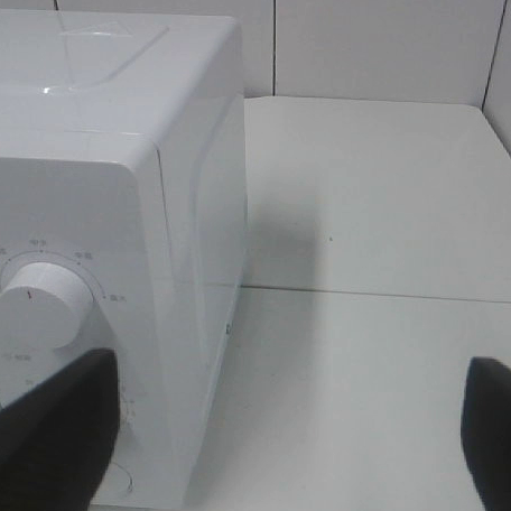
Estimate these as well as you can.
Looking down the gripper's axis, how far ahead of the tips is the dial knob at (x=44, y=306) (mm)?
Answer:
121mm
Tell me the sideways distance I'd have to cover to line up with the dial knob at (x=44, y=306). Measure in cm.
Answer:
left: 10.8cm
